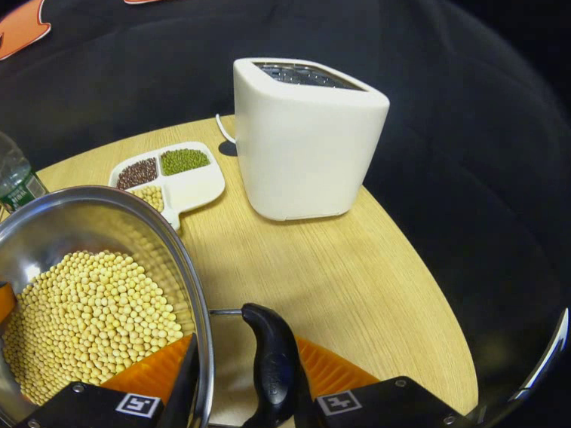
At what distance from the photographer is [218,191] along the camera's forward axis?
273 millimetres

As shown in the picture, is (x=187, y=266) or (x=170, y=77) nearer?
(x=187, y=266)

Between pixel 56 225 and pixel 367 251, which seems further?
pixel 367 251

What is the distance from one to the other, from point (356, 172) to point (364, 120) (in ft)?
0.198

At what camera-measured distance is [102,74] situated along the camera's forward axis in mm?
295

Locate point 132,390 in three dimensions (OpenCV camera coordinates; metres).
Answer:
(-0.055, 0.078, 0.054)

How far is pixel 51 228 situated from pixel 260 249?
0.699 ft

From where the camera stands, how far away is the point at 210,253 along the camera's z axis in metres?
0.226

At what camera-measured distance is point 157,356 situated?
89 mm

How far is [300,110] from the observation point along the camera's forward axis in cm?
16.1

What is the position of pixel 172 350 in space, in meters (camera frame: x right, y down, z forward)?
(-0.056, 0.082, 0.097)

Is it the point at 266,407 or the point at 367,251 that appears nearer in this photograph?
the point at 266,407

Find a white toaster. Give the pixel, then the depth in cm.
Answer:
(305, 141), 18.3 cm

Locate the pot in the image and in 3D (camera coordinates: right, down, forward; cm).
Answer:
(68, 220), at (-19.0, 0.2, 14.9)

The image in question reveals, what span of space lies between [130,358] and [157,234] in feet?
0.366

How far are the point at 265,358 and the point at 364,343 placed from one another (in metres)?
0.126

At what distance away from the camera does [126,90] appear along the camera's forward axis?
0.353 metres

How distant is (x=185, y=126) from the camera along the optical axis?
0.436m

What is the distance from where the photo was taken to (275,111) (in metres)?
0.164
